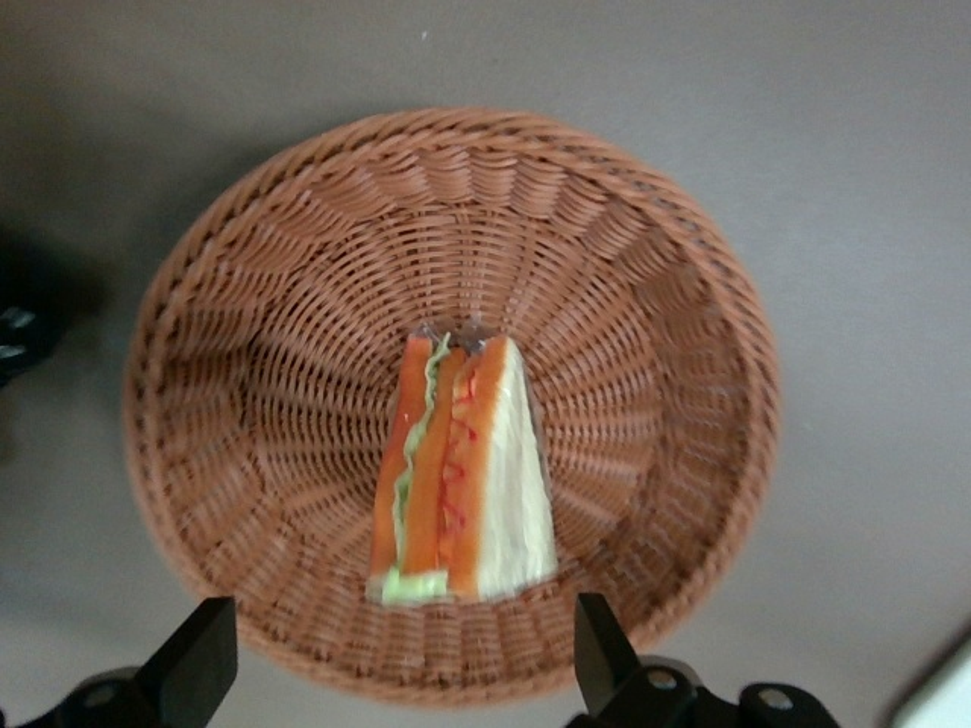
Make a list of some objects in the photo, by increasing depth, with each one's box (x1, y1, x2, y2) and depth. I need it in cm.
1. wrapped sandwich: [367, 335, 557, 604]; 21.4 cm
2. brown wicker basket: [124, 109, 778, 707]; 27.5 cm

